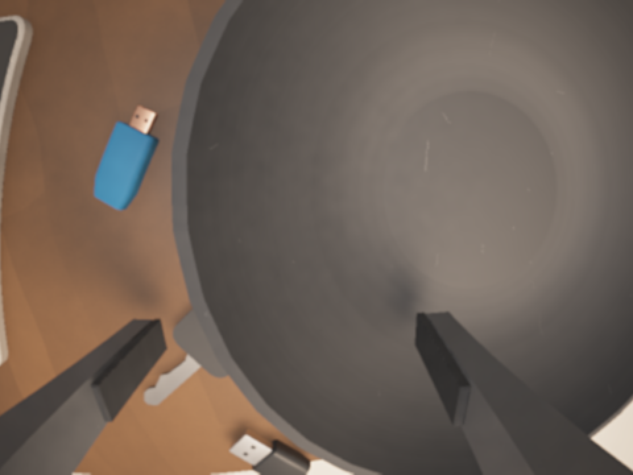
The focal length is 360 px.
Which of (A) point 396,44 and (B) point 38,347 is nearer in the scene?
(A) point 396,44

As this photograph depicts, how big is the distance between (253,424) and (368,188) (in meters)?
0.095

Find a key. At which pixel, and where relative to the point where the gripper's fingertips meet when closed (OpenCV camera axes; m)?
(194,359), offset (-0.033, 0.014, 0.015)

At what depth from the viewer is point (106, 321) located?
113 millimetres

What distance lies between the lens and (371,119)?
0.098m

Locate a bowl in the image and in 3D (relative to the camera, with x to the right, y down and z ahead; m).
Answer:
[438,206], at (0.037, -0.009, 0.104)

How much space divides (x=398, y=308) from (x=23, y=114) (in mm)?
154

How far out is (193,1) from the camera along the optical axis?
0.095m

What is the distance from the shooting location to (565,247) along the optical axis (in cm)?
10.6

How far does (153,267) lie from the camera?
110 millimetres

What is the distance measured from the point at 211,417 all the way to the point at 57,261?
0.272 feet

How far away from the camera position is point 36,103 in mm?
98

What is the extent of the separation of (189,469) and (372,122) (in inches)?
6.08

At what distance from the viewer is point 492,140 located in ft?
0.330

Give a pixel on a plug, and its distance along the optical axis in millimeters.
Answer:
(127, 160), 96 millimeters

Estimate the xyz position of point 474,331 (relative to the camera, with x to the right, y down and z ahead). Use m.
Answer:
(0.052, 0.031, 0.108)

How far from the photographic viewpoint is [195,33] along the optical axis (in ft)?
0.318

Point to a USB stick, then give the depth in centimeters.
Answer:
[269,455], 11.5 centimeters

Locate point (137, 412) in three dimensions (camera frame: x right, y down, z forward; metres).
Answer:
(-0.073, 0.071, 0.120)
